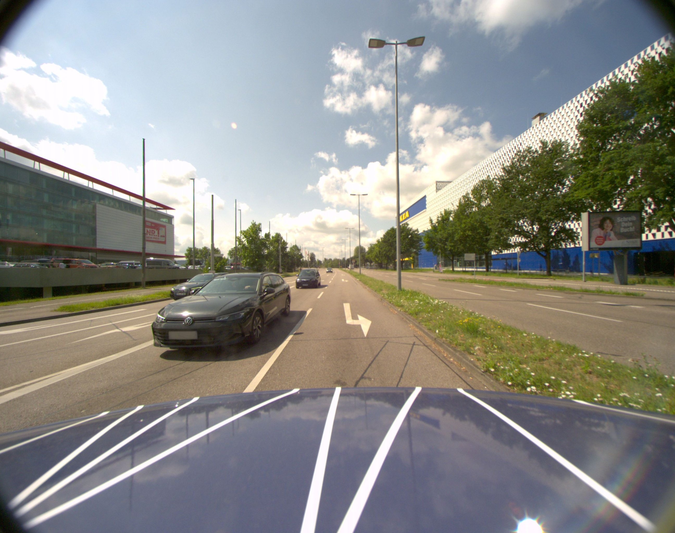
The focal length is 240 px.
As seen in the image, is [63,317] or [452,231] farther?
[452,231]

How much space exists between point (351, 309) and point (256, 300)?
15.7 ft

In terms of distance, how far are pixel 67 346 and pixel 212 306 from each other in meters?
4.02

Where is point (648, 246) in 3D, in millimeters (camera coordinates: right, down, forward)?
(39362, -2823, 30106)

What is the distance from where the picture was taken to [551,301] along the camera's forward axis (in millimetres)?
11372

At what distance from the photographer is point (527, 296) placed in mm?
13514

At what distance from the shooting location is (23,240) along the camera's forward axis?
50.9 m

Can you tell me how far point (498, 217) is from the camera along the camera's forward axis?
30466 mm

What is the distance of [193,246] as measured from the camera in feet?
109

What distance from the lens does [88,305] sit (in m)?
11.3

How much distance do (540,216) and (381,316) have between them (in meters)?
29.0

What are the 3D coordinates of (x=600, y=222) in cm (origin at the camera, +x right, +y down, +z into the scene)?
(1894, -335, 1715)

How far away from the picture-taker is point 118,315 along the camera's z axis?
378 inches

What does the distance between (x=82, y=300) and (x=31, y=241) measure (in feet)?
222

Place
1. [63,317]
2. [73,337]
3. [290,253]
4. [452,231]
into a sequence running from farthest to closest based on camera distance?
[290,253] > [452,231] > [63,317] > [73,337]

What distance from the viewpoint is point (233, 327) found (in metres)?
4.31

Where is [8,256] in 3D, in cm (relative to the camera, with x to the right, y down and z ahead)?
(-7336, -286, 5259)

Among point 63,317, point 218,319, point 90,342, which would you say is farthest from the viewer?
point 63,317

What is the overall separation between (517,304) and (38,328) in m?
17.7

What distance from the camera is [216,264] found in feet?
97.1

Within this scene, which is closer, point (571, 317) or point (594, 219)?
point (571, 317)

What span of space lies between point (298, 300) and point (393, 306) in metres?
5.41

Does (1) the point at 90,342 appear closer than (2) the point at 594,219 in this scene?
Yes
